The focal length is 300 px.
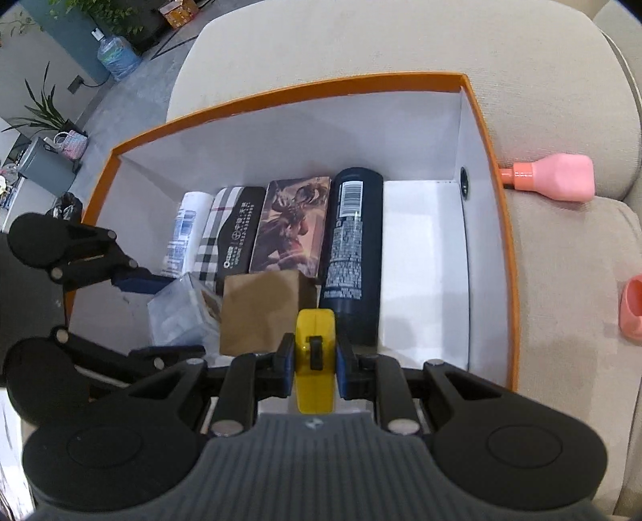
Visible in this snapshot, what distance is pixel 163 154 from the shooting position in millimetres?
238

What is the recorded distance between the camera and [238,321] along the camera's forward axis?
7.74 inches

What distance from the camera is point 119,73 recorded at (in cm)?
186.2

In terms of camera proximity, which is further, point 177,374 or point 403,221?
point 403,221

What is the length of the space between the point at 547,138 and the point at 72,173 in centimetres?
234.0

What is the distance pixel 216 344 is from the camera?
19.6 centimetres

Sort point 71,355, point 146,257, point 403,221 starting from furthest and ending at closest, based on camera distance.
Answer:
1. point 146,257
2. point 403,221
3. point 71,355

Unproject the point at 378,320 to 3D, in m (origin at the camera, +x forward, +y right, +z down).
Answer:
(0.200, 0.040, 0.033)

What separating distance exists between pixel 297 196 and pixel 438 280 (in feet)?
0.43

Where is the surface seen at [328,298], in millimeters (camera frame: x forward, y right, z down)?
(203, 6, 18)

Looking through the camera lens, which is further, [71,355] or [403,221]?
[403,221]

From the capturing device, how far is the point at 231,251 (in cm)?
24.9

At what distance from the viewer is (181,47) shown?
5.649 feet

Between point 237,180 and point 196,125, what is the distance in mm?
75

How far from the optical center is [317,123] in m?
0.20

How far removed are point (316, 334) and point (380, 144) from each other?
0.15m

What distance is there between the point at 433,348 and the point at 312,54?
317 millimetres

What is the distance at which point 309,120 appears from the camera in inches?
7.66

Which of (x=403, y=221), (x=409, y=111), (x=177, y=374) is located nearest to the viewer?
(x=177, y=374)

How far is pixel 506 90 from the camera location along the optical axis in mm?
215

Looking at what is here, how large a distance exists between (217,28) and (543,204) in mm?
496

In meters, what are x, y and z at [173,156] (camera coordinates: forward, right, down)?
(0.241, -0.136, -0.107)

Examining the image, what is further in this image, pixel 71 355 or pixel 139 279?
pixel 139 279
